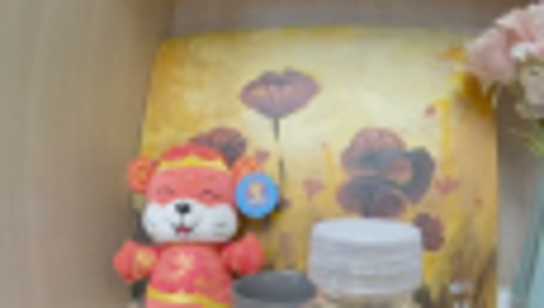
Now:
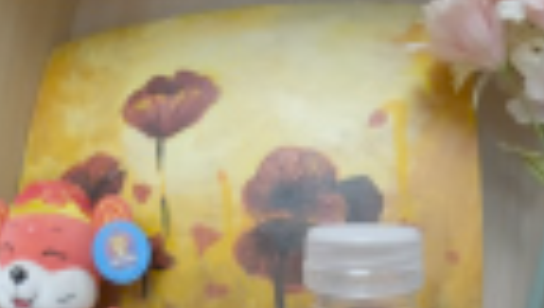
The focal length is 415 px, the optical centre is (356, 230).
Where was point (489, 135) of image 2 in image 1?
[503, 124]
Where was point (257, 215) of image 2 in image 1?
[351, 172]
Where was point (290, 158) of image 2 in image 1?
[373, 135]
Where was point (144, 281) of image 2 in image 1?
[268, 217]
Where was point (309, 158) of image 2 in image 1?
[386, 135]
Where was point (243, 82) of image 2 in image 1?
[337, 81]
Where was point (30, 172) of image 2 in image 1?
[151, 139]
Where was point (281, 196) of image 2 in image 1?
[367, 160]
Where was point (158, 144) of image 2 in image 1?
[275, 121]
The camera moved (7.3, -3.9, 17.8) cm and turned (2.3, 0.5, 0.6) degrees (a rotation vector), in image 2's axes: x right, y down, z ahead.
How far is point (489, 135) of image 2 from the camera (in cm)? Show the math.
In image 1: (503, 124)
Lens distortion: too large to triangulate
Estimated depth ≈ 40.5 cm
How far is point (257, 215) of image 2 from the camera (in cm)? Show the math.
In image 1: (351, 172)
Lens distortion: small
With the camera's turn undone = (351, 172) rotated by (-2.3, -0.5, -0.6) degrees = (347, 189)
Disparity in x = 347 − 257 = 90 px
Pixels from centre = 347 − 356 = -9 px
Depth = (focal length × move right − pixels from centre × move ahead) ÷ disparity = (415 × 7.3 − (-9) × 17.8) ÷ 90 = (3029.5 − (-160.2)) ÷ 90 = 3189.7 ÷ 90 = 35.4 cm
